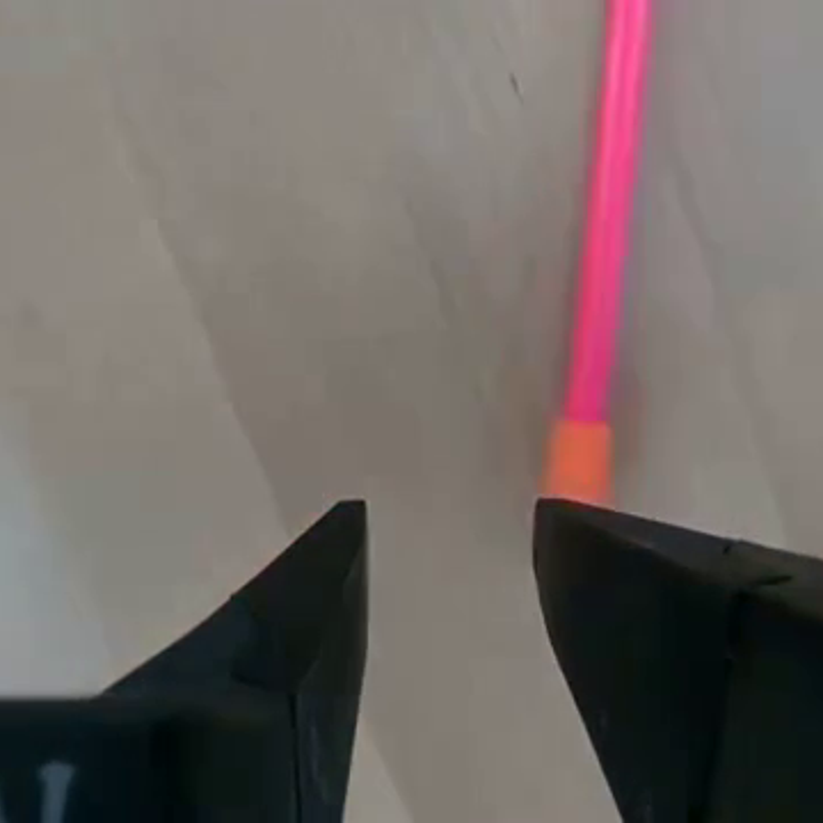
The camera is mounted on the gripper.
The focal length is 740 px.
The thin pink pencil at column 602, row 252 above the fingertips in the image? Yes.
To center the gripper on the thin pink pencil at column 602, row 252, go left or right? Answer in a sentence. Horizontally, the thin pink pencil at column 602, row 252 is offset from the gripper to the right.
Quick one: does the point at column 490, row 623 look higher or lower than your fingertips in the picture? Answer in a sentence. The point at column 490, row 623 is lower in the picture.
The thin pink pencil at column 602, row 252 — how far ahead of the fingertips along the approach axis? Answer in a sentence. To be level with the thin pink pencil at column 602, row 252, the gripper must still advance 42 mm.
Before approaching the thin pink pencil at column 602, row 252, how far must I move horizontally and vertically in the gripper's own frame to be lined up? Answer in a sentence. Move the gripper 27 mm to the right and 35 mm up.
